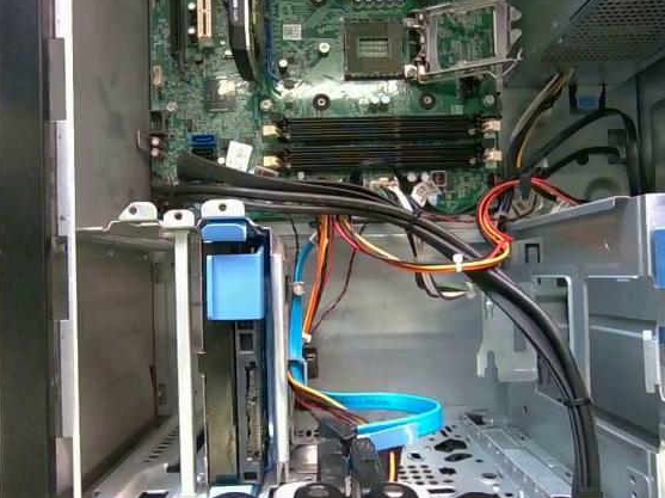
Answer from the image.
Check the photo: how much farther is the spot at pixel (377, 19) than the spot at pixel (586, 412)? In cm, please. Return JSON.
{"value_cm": 13.2}
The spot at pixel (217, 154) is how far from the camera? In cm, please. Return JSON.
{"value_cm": 33.1}
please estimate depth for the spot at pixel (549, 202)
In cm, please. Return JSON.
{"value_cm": 32.9}
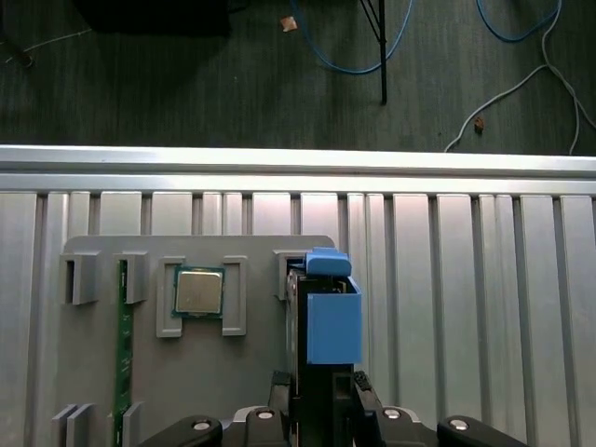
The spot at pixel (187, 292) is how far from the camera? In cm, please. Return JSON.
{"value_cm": 26.9}
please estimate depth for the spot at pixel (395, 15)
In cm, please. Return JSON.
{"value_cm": 124.4}
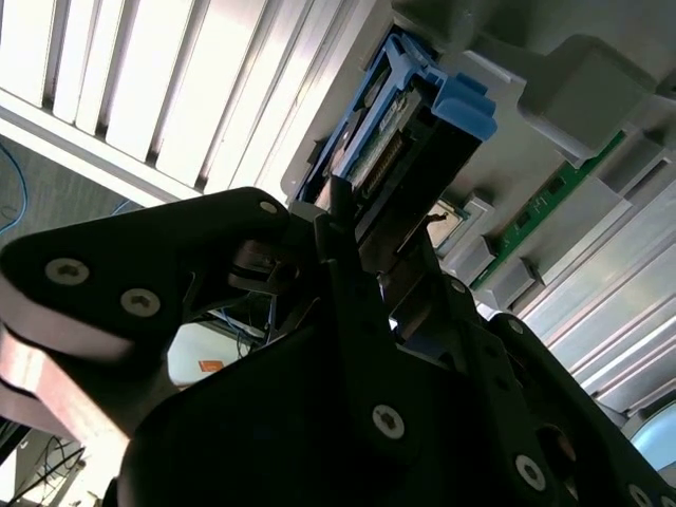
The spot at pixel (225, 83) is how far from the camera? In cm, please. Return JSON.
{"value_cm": 27.6}
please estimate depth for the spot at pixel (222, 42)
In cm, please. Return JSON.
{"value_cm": 26.3}
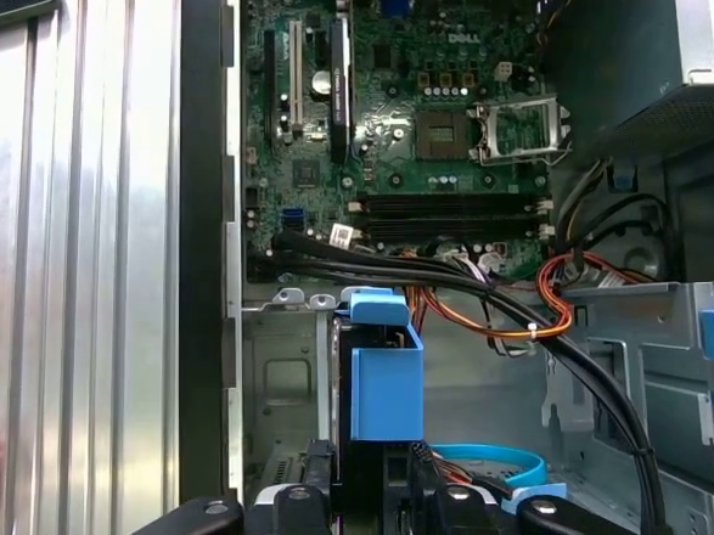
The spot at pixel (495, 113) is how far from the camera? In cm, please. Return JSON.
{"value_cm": 38.9}
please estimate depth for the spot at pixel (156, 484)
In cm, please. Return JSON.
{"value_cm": 36.5}
